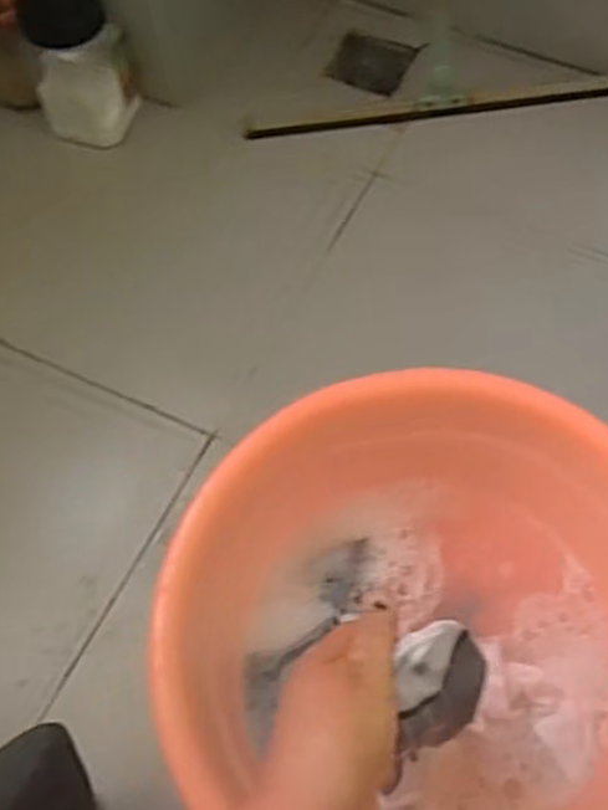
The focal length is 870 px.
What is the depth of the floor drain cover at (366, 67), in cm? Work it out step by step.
Endpoints: (334, 51), (407, 73)
Real size ≈ 10.2 cm
Size in the image = √((407 - 334)² + (73 - 51)²) = 76 px
Depth = focal length × real size / size in the image = 870 × 10.2 / 76 = 116.8 cm
